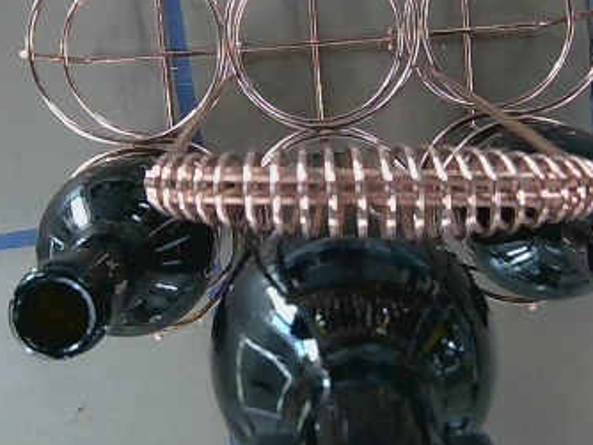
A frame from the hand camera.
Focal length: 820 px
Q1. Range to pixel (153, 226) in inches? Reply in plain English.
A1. The distance from the camera to pixel (153, 226) is 12.0 inches.

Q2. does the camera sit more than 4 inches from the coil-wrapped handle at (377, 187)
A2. Yep.

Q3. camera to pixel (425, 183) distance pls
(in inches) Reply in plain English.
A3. The picture puts pixel (425, 183) at a depth of 6.2 inches.

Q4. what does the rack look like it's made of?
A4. it looks like shiny copper-coloured metal wire.

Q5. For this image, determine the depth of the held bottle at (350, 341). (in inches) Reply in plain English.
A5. Measured from the camera, the held bottle at (350, 341) is 7.1 inches away.

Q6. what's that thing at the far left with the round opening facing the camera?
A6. it's a dark glass bottle with its open mouth pointing toward the camera.

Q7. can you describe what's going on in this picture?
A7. a copper-coloured wire rack with round loops sits on a grey surface marked with blue tape. dark, shiny bottles rest in the lower part of it, and another one is close to the camera at the bottom. the upper loops in view look empty.

